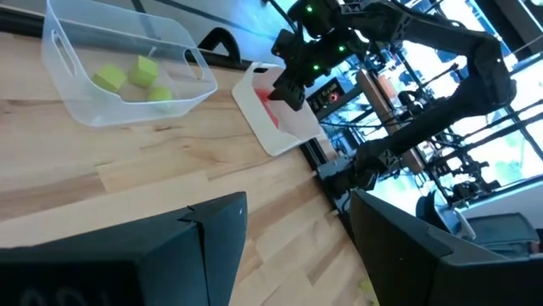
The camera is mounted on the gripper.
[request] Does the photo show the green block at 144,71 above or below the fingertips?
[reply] Above
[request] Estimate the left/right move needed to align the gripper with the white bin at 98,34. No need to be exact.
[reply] Left 261 mm
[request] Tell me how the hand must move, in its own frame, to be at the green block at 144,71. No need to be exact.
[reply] Left 204 mm, then up 34 mm, then forward 327 mm
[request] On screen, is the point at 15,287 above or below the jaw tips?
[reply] Below
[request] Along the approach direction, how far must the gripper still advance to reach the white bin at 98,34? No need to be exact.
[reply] Approx. 325 mm
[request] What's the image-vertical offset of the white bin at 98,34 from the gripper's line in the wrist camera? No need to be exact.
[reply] Up 86 mm
